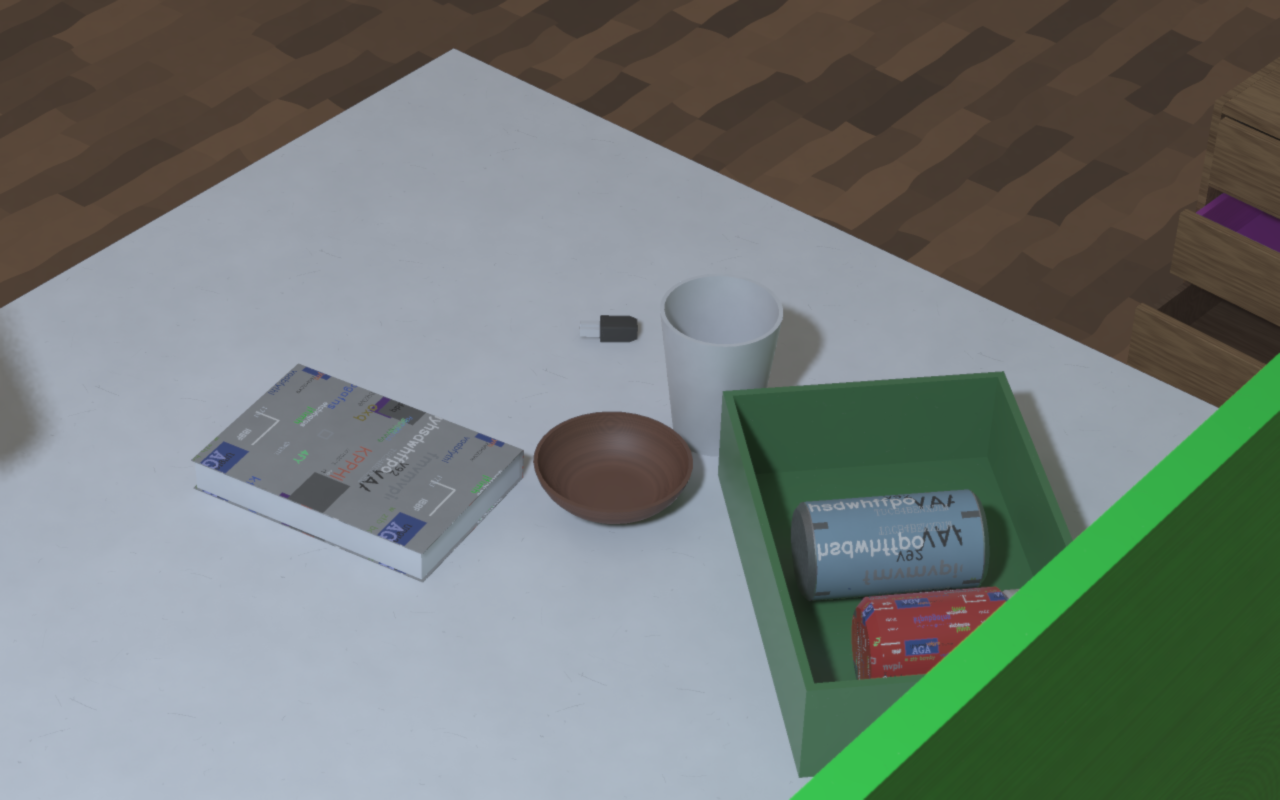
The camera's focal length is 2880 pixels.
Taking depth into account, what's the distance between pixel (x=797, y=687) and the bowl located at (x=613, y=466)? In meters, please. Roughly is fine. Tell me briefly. A string stretched from pixel (x=797, y=687) to the bowl located at (x=613, y=466) would measure 0.3 metres.
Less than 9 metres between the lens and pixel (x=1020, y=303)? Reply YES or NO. YES
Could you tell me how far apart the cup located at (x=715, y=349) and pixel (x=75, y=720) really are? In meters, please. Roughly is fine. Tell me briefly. The Euclidean distance from the cup located at (x=715, y=349) to pixel (x=75, y=720) measures 0.5 metres.
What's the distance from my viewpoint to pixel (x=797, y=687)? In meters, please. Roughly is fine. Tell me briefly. The camera sees pixel (x=797, y=687) at a depth of 1.8 metres.
